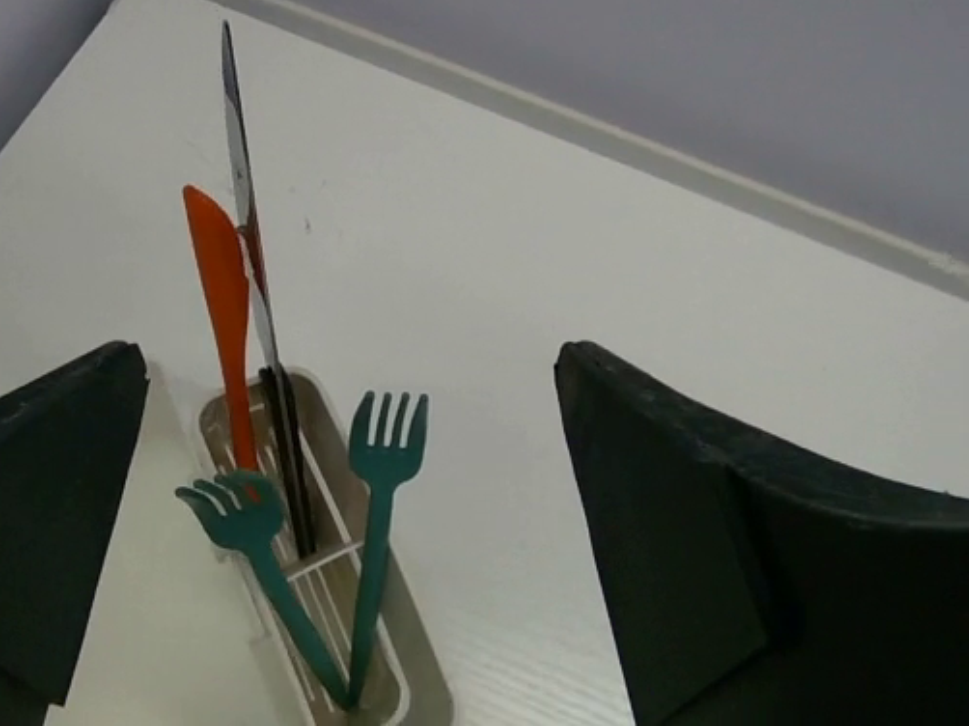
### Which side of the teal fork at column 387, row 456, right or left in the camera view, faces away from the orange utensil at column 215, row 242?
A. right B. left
A.

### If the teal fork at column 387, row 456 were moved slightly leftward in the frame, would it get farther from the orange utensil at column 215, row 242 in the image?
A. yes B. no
B.

